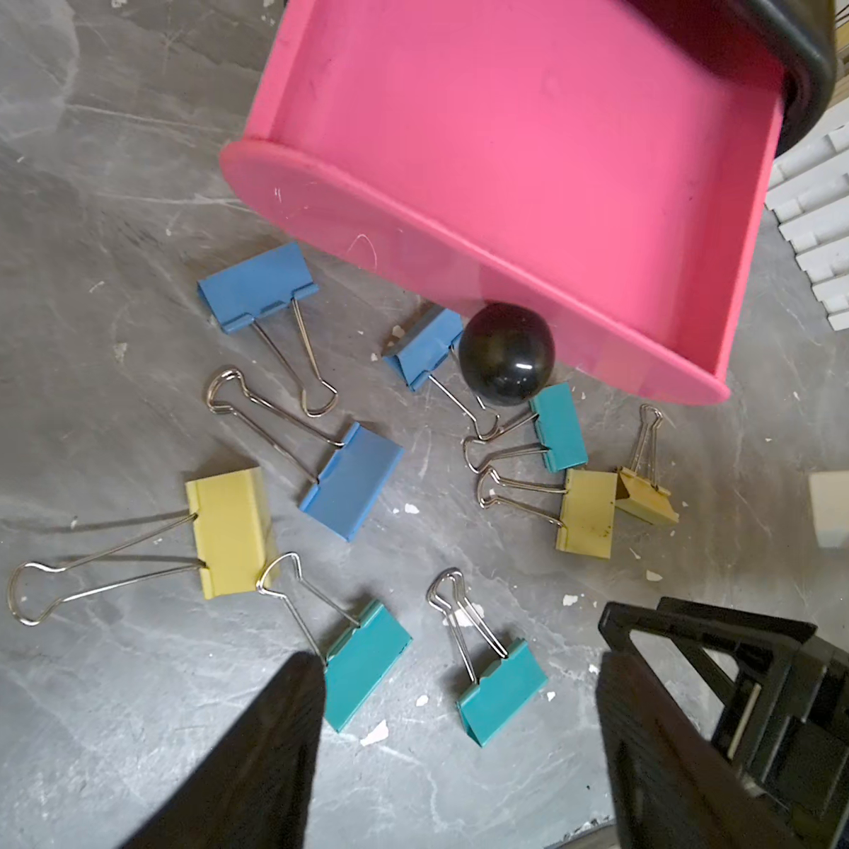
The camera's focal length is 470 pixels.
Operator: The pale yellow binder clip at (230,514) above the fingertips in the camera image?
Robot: Yes.
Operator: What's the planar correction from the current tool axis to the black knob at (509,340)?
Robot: Right by 17 mm, up by 42 mm.
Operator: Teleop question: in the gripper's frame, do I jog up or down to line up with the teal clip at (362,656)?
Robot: Down.
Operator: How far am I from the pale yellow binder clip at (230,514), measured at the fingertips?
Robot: ~154 mm.
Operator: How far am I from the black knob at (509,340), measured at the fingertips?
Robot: ~86 mm.
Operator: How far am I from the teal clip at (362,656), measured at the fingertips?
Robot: ~155 mm.
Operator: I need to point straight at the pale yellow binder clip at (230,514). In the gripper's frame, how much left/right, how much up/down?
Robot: Left by 99 mm, down by 46 mm.
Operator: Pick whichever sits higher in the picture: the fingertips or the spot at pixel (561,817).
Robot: The fingertips.
